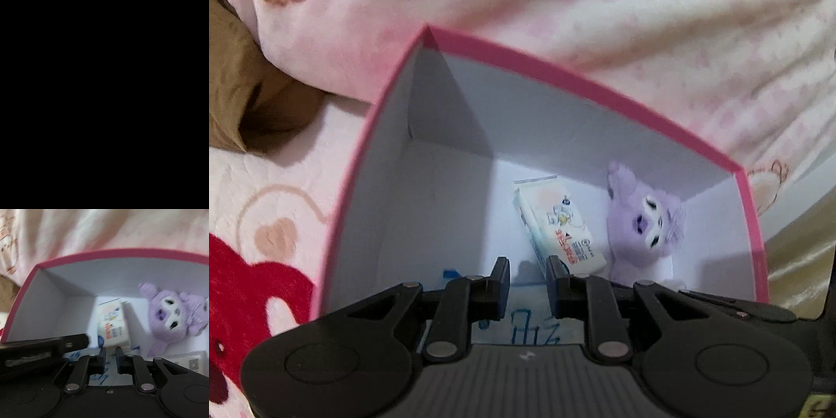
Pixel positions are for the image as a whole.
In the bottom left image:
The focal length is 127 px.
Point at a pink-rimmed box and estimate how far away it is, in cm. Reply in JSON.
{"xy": [128, 252], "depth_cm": 14.1}
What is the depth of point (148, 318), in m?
0.18
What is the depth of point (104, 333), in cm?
17.5
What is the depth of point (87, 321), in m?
0.23
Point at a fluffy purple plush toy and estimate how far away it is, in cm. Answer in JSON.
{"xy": [176, 316], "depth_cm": 15.9}
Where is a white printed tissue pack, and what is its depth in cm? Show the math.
Location: (112, 328)
Opposite edges: (97, 325), (126, 322)
Size in pixels = √((126 - 97)² + (325 - 322)²) = 29 px
Physical size ≈ 4.2 cm
Distance from the camera = focal length × physical size / size in pixels = 127 × 4.2 / 29 = 18.4 cm
